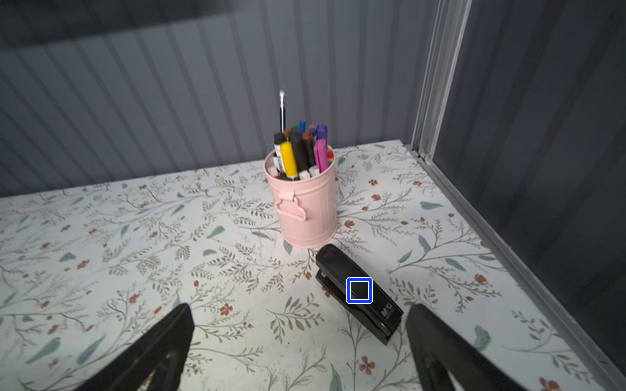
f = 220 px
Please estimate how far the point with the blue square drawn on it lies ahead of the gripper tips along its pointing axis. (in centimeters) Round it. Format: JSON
{"result_cm": 9}
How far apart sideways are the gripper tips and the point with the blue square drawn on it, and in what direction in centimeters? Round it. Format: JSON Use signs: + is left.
{"left_cm": -5}
